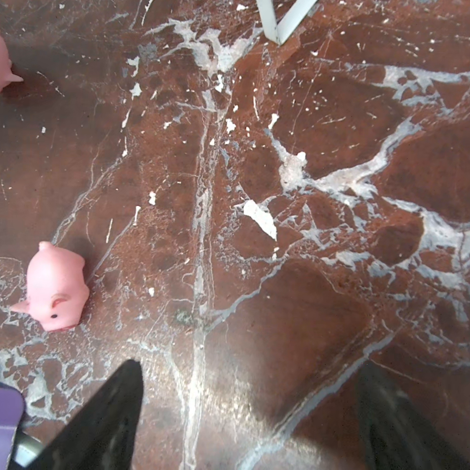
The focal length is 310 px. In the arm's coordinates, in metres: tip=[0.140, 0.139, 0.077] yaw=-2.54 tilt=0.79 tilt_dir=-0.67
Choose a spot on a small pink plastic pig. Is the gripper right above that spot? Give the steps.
Small pink plastic pig: at (57, 290)
Where the gripper would land: (281, 339)
Error right in the image ≈ -0.124 m
Error up in the image ≈ 0.024 m
Image right, in the arm's axes = (cos(yaw), sin(yaw)) = (cos(-2.54), sin(-2.54)) = (-0.824, -0.566)
Image up, in the arm's axes = (-sin(yaw), cos(yaw)) = (0.566, -0.824)
Move = error right × image right + error up × image up = -0.124 × (-0.824, -0.566) + 0.024 × (0.566, -0.824) = (0.116, 0.050) m
Target = tip + move = (0.140, 0.139) + (0.116, 0.050) = (0.256, 0.189) m
Length of the move = √(0.116² + 0.050²) = 0.126 m
Lined up (within 0.02 m)? 0.126 ≥ 0.02, so no
